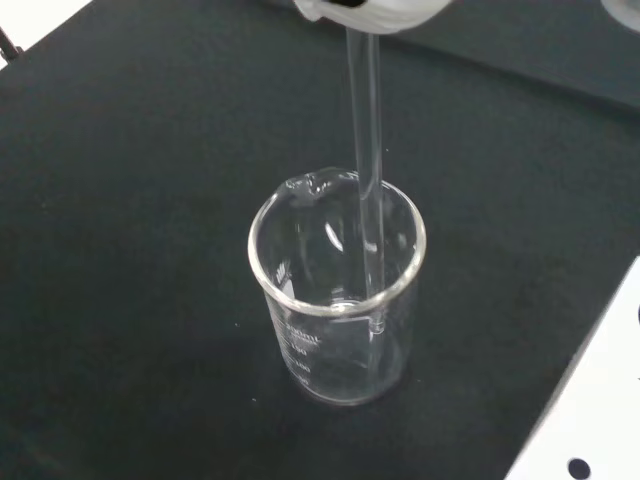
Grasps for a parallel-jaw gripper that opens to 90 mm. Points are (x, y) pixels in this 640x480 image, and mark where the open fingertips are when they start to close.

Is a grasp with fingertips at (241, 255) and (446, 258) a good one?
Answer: Yes

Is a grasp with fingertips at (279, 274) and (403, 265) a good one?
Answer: No

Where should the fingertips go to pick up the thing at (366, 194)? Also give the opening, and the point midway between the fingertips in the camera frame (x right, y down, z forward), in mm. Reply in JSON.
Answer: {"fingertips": [[236, 280], [445, 261]], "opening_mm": 88, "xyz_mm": [7, 13, 256]}

